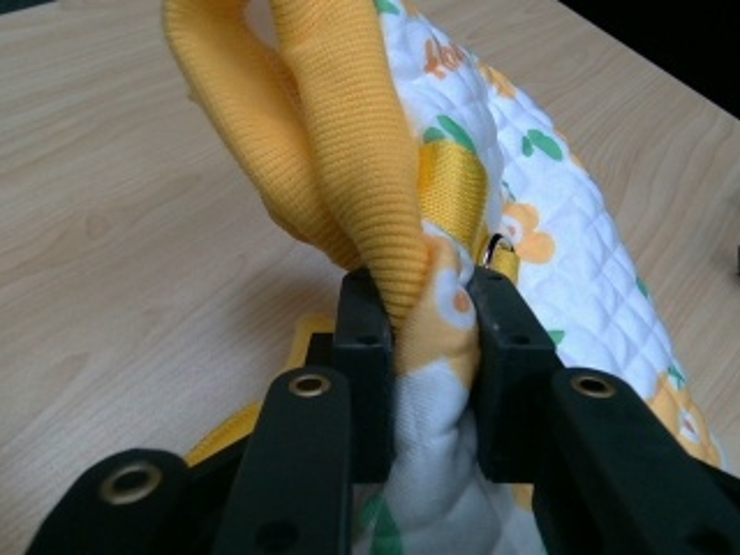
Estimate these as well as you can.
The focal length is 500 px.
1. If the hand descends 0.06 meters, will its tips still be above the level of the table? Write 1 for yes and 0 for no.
1
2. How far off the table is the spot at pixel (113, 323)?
It's 0.000 meters up.
